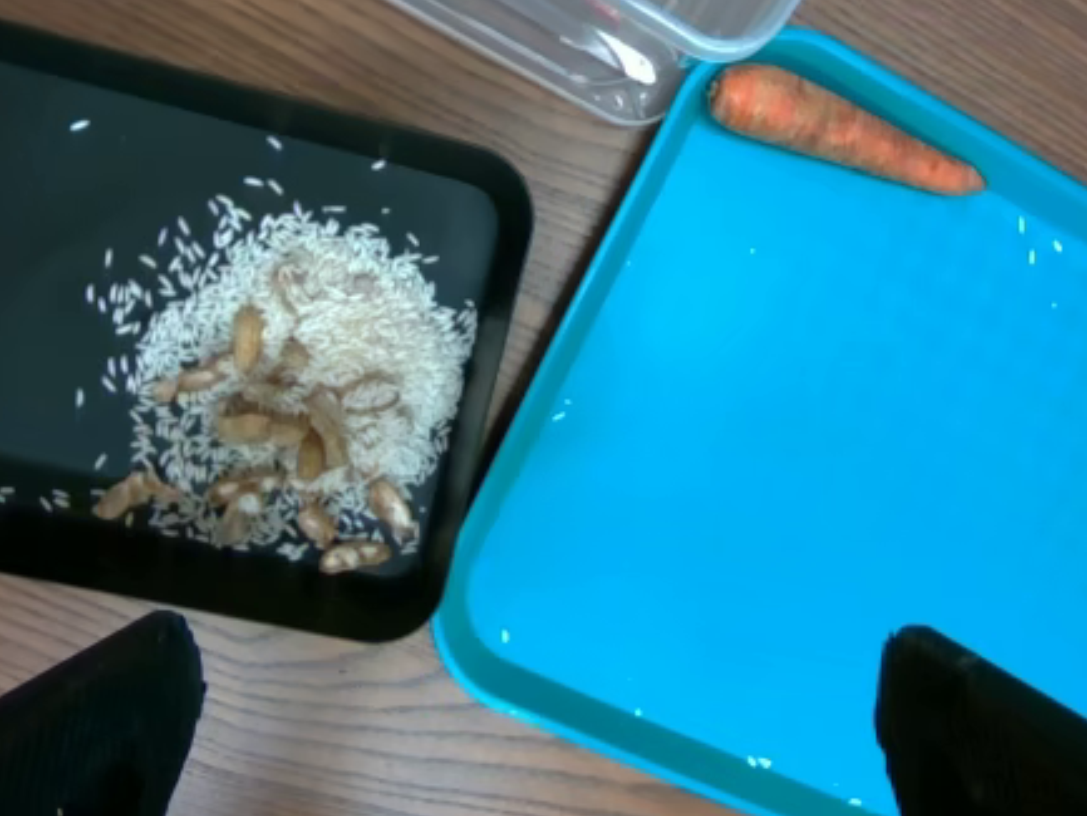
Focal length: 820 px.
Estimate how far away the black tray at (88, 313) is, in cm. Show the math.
Real span: about 19.7 cm
Endpoints: (32, 575), (144, 60)
Span in the image = sqrt((144 - 32)^2 + (575 - 60)^2) = 527 px
Depth = focal length * real span / span in the image = 820 * 19.7 / 527 = 30.7 cm
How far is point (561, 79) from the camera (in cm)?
32.0
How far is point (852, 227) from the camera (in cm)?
34.0
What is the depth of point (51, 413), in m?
0.32
